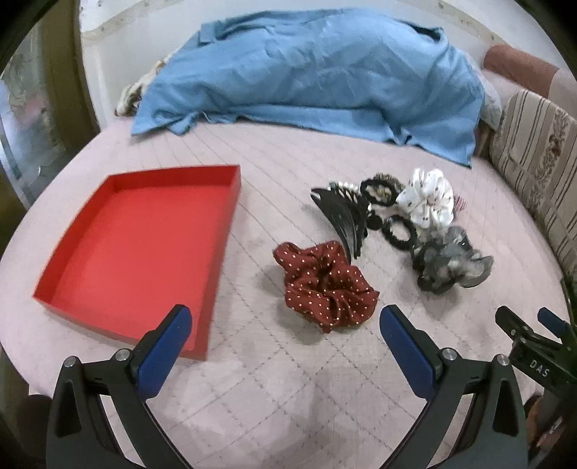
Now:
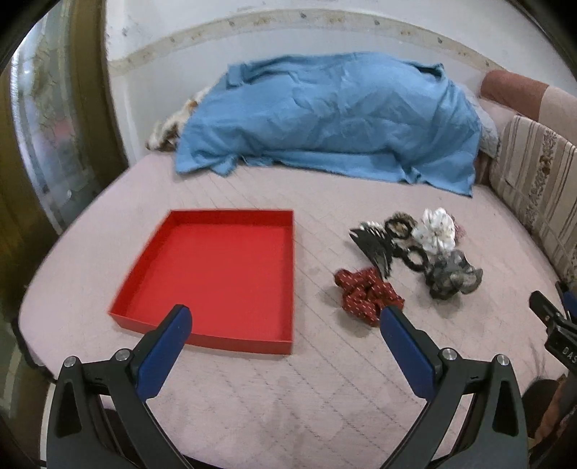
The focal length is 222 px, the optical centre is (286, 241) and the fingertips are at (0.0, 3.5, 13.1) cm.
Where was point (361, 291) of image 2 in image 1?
[313, 276]
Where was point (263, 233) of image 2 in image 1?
[203, 194]
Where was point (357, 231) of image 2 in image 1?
[321, 191]
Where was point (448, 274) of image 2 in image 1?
[445, 259]
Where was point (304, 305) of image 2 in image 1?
[233, 291]
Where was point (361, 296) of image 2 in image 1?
[310, 284]
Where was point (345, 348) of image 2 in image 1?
[282, 360]
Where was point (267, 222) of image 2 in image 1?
[209, 180]
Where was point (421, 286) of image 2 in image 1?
[406, 271]
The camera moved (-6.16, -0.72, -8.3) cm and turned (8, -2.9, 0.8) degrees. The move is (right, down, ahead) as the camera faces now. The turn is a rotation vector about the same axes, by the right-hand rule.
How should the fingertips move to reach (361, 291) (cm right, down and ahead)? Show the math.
Same point in image 1: (313, 276)
Lens distortion: too large to triangulate
Estimated depth ≈ 26.1 cm
Right of the camera ≈ 9.4 cm
Down from the camera ≈ 6.2 cm
Offset = (right, down, depth) − fingertips = (9.4, 6.2, 26.1) − (0.0, 3.5, 13.1) = (9.4, 2.7, 13.0) cm
Would the fingertips close on that exact spot? no
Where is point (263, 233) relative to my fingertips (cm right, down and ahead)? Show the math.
Same point in image 1: (203, 194)
Lens distortion: too large to triangulate
Estimated depth ≈ 37.5 cm
Right of the camera = (x − centre x) × depth ÷ focal length = (263 − 286) × 37.5 ÷ 222 = -3.9 cm
Down from the camera = (y − centre y) × depth ÷ focal length = (233 − 241) × 37.5 ÷ 222 = -1.4 cm
Offset = (right, down, depth) − fingertips = (-3.9, -1.4, 37.5) − (0.0, 3.5, 13.1) = (-3.9, -4.9, 24.4) cm
Would the fingertips close on that exact spot? no
